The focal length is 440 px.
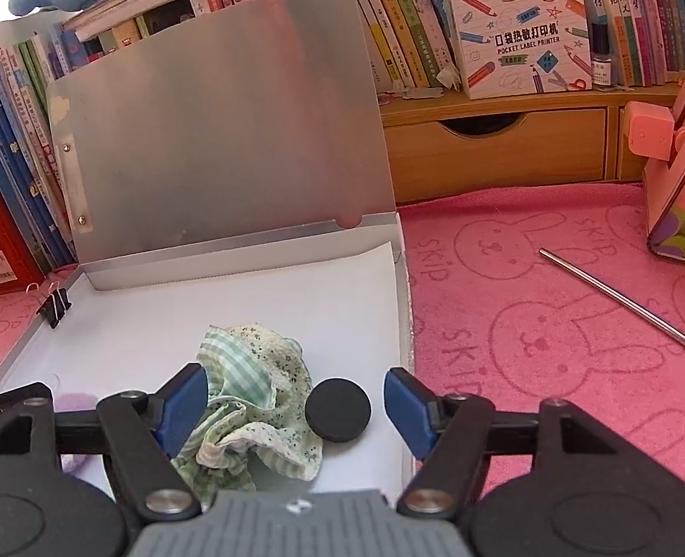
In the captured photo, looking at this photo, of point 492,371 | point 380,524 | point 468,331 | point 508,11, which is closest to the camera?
point 380,524

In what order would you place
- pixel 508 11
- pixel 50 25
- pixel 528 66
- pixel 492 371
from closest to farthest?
pixel 492 371
pixel 508 11
pixel 528 66
pixel 50 25

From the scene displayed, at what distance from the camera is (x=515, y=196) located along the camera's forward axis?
0.351 m

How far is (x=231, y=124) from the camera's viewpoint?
1.103 ft

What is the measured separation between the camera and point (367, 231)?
329 millimetres

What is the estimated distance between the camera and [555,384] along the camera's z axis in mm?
218

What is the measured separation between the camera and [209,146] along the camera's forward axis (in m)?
0.345

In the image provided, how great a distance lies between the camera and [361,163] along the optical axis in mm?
328

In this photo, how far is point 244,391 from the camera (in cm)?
20.4

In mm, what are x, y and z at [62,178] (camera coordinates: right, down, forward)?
(-274, -99, 367)

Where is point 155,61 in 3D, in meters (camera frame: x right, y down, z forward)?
(-0.158, -0.187, 0.324)

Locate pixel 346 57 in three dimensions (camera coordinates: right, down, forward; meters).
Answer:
(0.006, -0.164, 0.302)

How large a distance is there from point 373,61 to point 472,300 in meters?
0.242

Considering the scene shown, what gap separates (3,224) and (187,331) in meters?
0.290

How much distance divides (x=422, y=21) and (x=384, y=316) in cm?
26.8

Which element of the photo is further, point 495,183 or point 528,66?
point 495,183

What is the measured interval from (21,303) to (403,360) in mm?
431

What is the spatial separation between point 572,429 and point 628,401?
0.160 metres

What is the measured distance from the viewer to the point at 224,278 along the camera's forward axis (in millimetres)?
353

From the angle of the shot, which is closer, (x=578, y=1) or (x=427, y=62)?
(x=578, y=1)

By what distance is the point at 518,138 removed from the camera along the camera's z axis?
341 mm

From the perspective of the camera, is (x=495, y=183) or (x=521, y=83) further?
(x=495, y=183)

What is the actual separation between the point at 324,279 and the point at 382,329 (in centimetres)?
7.1
